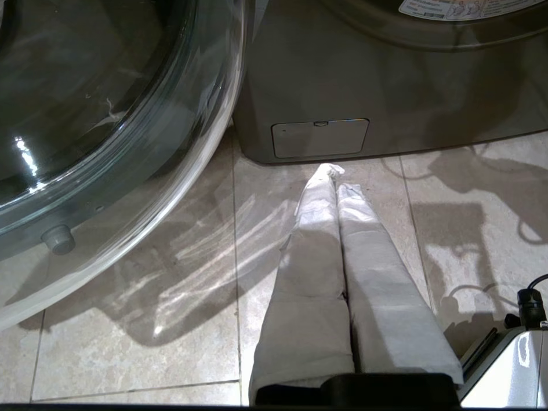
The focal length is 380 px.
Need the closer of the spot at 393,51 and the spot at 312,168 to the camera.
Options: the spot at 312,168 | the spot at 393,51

the spot at 393,51

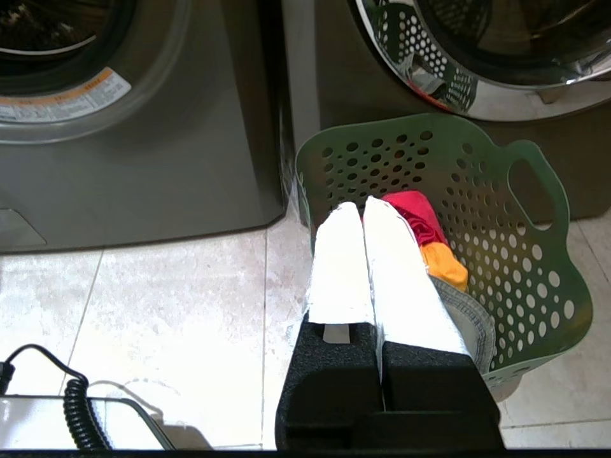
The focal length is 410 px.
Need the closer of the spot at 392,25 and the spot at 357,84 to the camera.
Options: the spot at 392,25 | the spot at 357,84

the spot at 392,25

